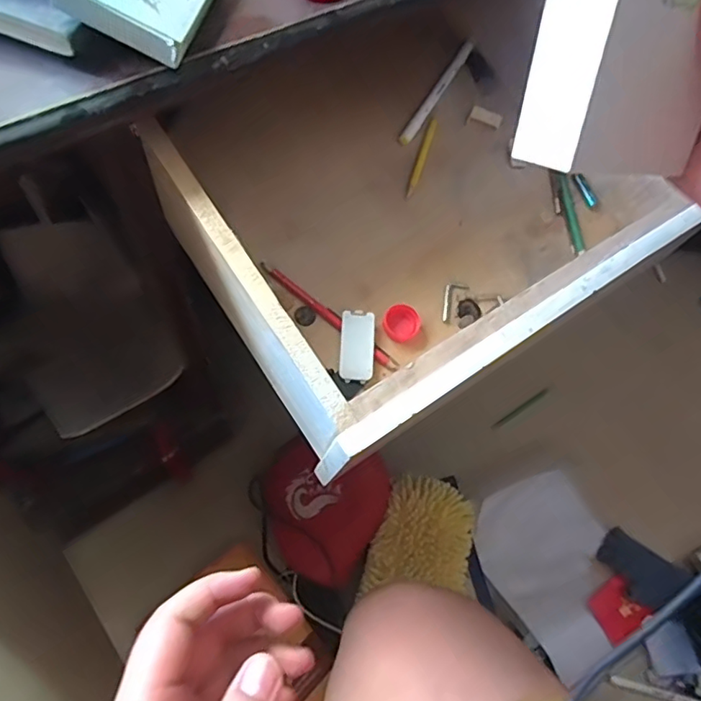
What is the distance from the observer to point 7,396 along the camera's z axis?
770 millimetres

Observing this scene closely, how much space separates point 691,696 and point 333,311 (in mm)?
765

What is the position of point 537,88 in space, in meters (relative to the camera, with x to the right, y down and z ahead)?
(0.101, -0.141, 0.299)

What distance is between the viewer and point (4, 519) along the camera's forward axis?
605 millimetres

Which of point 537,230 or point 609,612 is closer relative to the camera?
point 537,230

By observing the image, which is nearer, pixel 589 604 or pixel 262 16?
pixel 262 16

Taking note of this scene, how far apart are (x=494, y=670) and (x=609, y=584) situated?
44.0 cm

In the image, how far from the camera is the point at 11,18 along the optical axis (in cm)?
34.0

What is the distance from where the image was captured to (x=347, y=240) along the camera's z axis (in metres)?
0.514

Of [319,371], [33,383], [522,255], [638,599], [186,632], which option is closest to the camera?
[186,632]

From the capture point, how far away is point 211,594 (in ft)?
0.840

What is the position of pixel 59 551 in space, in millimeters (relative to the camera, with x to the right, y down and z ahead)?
(-363, 251, 707)

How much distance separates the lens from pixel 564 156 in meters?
0.290

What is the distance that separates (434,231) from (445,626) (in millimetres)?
380

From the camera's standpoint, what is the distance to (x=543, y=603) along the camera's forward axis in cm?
82.7

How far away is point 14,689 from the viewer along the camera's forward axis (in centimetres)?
39.9

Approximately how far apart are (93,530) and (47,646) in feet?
0.739

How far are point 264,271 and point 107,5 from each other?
21.9 cm

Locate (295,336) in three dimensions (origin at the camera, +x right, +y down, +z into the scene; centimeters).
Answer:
(-3.6, -0.9, 36.9)

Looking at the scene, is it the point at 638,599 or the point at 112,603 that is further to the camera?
the point at 638,599

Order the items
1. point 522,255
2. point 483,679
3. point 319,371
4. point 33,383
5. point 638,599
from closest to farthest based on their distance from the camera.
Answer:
point 319,371, point 483,679, point 522,255, point 33,383, point 638,599

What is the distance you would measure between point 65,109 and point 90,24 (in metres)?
0.057

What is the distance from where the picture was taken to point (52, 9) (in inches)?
13.39
